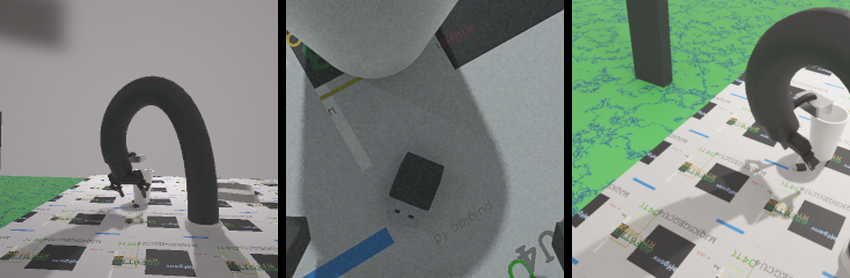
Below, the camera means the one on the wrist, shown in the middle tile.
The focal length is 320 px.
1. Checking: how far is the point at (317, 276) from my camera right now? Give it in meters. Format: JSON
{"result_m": 0.133}
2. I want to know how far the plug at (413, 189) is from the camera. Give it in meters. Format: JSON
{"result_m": 0.131}
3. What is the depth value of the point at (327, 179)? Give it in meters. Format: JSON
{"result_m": 0.135}
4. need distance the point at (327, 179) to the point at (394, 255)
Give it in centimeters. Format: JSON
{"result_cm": 4.4}
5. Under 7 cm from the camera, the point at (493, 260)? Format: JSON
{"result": false}
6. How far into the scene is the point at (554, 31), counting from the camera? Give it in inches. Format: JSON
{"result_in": 5.9}
